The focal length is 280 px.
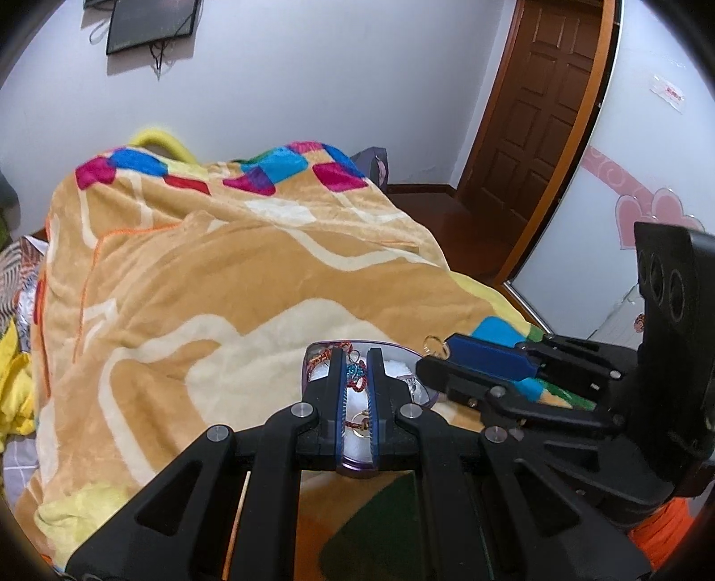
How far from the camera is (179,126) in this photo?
89.1 cm

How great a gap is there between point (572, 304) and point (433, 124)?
142.6 cm

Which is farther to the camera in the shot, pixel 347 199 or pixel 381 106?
pixel 381 106

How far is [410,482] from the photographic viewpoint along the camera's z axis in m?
0.151

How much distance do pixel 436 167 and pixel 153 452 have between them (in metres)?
2.195

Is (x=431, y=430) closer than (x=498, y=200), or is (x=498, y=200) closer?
(x=431, y=430)

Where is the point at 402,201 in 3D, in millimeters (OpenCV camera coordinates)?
(307, -608, 1843)

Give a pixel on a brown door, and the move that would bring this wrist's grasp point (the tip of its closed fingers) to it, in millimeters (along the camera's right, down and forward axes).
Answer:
(536, 111), offset (1148, -1171, 1086)

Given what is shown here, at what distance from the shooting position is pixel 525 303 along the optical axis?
113.2 centimetres

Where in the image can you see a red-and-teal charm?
(355,373)

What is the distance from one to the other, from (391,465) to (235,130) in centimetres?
141.2

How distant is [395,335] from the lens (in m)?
0.248

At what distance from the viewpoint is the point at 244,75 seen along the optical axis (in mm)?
882

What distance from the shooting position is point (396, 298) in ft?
0.926

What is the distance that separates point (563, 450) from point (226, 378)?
214 millimetres

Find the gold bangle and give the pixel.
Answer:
(432, 344)

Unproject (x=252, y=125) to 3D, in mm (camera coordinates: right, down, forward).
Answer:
(-513, -784, 1089)

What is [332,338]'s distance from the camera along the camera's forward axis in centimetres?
23.7

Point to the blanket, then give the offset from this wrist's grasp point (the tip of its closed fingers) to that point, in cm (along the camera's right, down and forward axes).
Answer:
(201, 277), offset (-14.5, -4.4, 9.4)

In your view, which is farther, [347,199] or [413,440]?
[347,199]

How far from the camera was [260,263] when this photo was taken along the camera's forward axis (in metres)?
0.254
